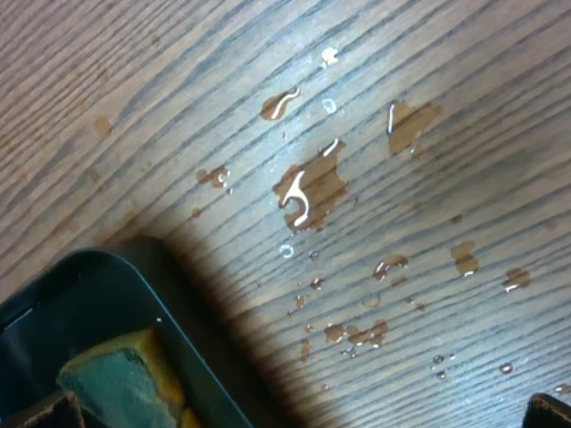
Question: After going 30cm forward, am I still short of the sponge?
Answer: No.

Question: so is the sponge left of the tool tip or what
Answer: Yes.

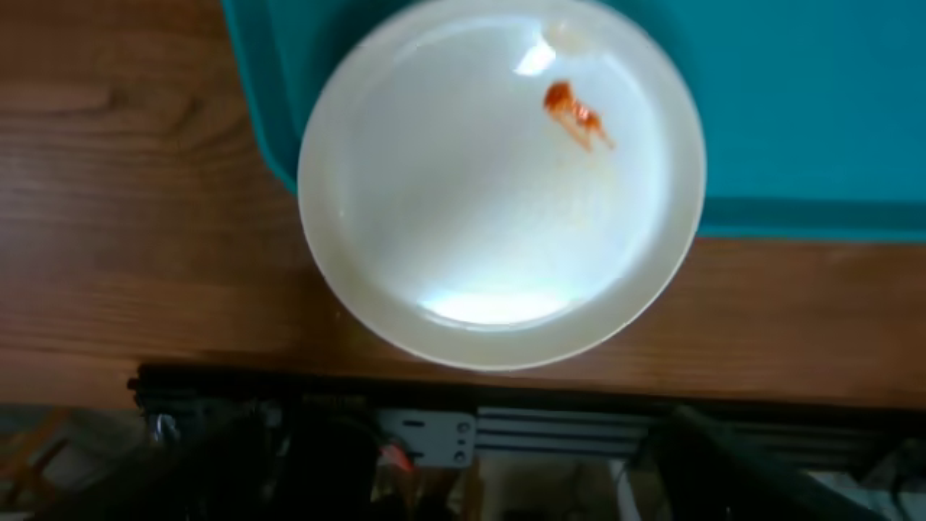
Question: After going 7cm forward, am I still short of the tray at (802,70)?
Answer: Yes.

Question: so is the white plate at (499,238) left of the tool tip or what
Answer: No.

